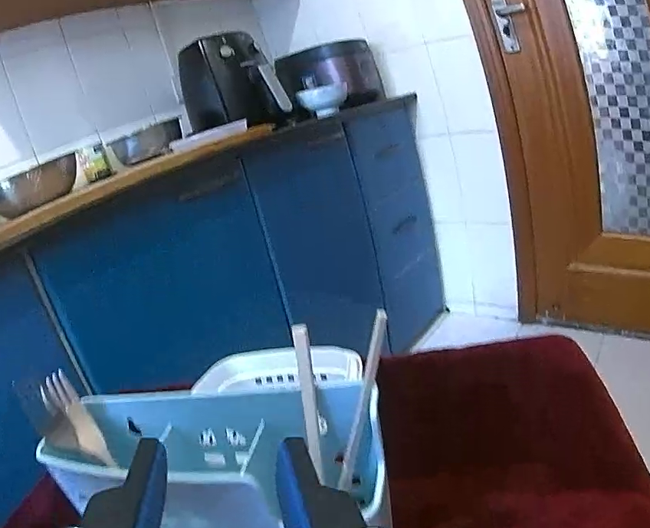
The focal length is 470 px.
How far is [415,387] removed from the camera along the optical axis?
17.48 inches

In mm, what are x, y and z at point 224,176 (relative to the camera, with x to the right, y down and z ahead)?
(-191, -173, 897)

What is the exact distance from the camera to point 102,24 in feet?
3.851

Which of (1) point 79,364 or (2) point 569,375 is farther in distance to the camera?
(1) point 79,364

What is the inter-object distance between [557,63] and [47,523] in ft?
4.919

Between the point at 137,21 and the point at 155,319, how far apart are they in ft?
3.399

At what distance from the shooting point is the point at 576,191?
4.196ft

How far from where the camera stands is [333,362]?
0.369 meters

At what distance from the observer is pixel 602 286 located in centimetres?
131.5

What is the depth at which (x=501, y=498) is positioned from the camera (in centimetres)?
29.3

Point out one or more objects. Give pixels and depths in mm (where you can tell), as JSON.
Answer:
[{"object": "white spoon handle", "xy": [306, 391]}, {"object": "chopstick", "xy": [370, 372], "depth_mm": 217}]

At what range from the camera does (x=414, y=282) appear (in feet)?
5.025

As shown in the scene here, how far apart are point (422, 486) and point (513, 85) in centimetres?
127.5

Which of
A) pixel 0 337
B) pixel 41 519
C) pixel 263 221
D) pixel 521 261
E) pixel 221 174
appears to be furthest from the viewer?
pixel 521 261

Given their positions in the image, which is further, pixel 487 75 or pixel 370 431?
pixel 487 75

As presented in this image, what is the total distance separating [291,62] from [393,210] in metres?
0.546

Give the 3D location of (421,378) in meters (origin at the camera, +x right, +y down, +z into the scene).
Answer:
(0.100, 0.110, 0.456)

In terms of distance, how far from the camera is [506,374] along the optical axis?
42.9cm
